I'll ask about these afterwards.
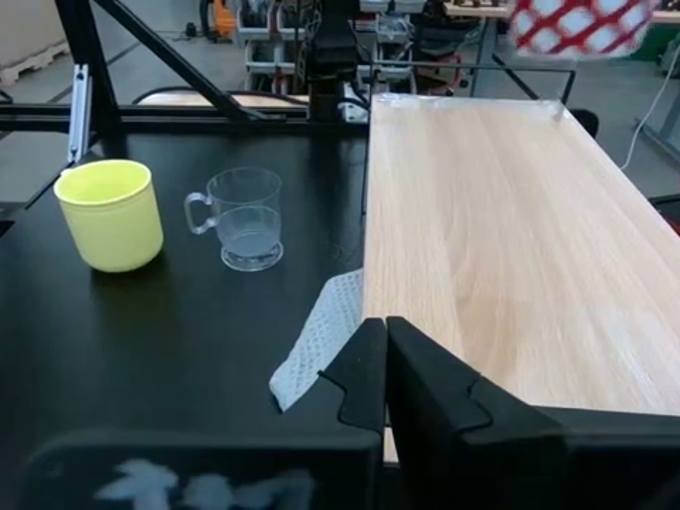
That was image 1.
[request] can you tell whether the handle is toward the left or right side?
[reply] left
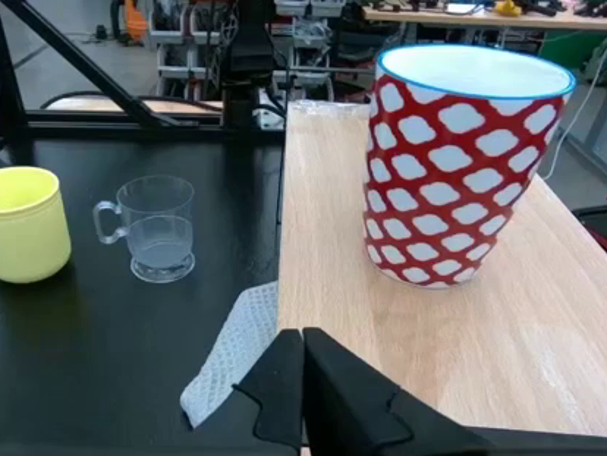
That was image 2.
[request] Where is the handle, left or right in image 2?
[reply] left
